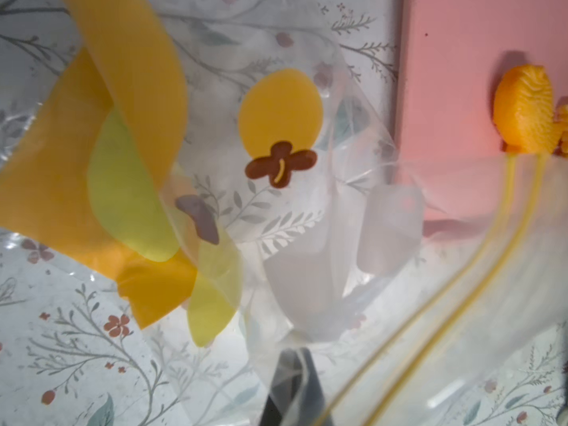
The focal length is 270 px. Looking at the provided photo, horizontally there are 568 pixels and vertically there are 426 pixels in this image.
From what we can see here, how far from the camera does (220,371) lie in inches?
6.35

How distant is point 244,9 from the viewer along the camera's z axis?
12.3 centimetres

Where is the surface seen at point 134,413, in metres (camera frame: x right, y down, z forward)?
(-0.085, 0.107, 0.156)

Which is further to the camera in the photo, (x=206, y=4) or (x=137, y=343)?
(x=137, y=343)

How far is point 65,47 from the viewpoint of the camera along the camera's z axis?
11.3 centimetres

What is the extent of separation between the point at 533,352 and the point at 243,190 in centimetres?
26.5

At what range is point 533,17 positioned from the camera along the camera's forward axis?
0.144m

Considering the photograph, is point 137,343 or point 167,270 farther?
point 137,343

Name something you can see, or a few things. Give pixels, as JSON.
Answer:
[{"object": "clear resealable bag", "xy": [295, 202]}]

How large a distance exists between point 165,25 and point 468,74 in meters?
0.157

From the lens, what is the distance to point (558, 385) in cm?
22.9

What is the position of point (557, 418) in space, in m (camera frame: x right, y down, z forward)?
(0.253, 0.177, 0.239)

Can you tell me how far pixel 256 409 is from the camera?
0.170 metres

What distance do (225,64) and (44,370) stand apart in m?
0.169

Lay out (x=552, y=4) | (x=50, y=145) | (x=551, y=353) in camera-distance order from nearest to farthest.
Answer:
(x=50, y=145)
(x=552, y=4)
(x=551, y=353)

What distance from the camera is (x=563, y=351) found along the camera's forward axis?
0.220 meters

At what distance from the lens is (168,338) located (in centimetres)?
15.1

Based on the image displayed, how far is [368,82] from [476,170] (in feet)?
0.279
